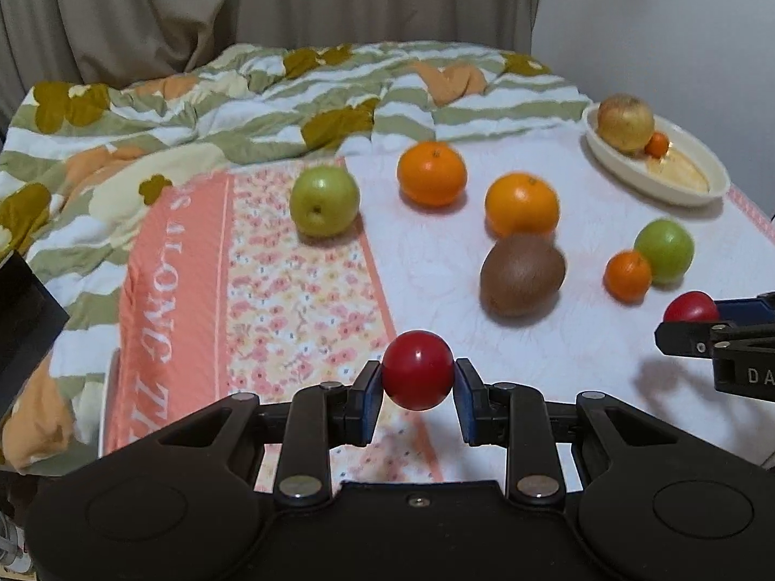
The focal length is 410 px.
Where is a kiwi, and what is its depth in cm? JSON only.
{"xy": [523, 269], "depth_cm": 24.6}
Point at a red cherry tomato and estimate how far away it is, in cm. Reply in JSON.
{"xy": [418, 359], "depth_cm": 13.8}
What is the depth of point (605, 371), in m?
0.24
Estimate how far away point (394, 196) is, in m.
0.34
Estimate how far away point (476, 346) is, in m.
0.25
